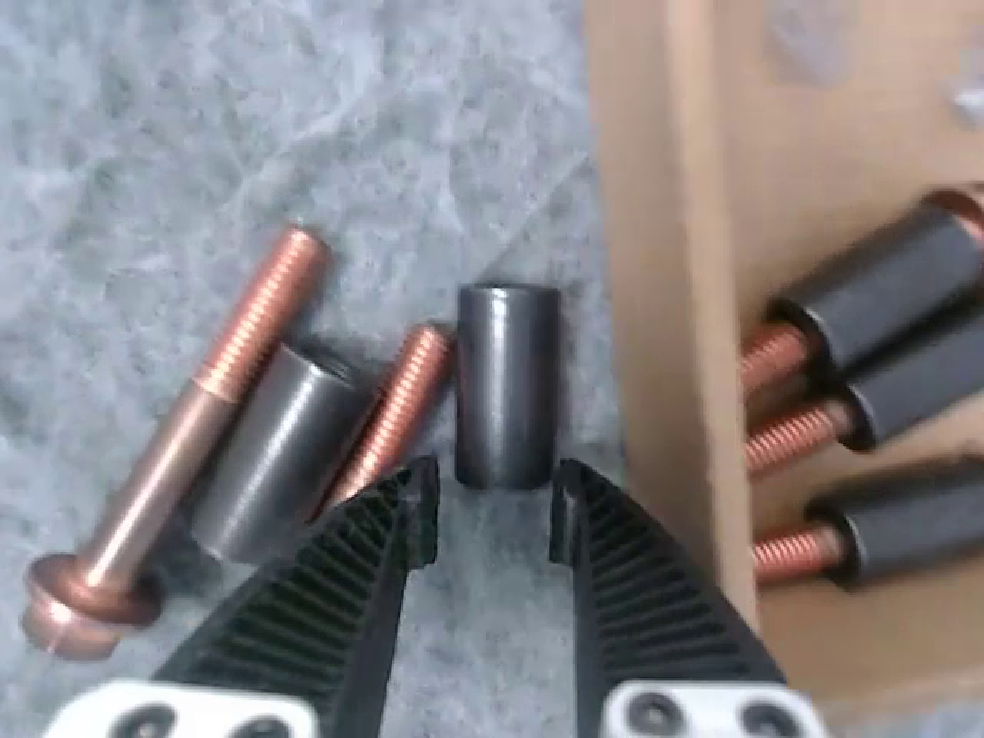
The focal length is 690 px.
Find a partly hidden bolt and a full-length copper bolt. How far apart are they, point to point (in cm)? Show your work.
Partly hidden bolt: pixel (392, 412), depth ≈ 12.8 cm
Full-length copper bolt: pixel (171, 475), depth ≈ 11.9 cm
Gap in the image plane ≈ 3.8 cm
Depth gap = 12.8 − 11.9 = 0.9 cm
Distance = √(gap in the image plane² + depth gap²) = √(3.8² + 0.9²) = 3.9 cm
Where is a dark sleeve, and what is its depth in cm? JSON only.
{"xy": [508, 386], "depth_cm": 12.3}
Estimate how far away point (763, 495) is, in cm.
15.3
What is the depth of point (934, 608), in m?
0.137
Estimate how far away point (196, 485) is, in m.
0.128
